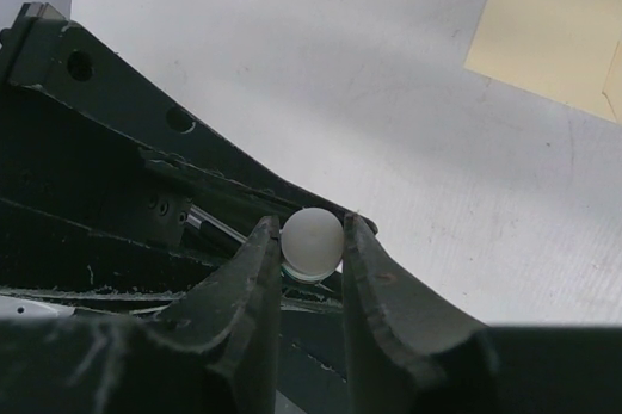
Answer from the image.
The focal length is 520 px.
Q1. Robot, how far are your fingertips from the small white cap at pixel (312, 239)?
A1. 13 mm.

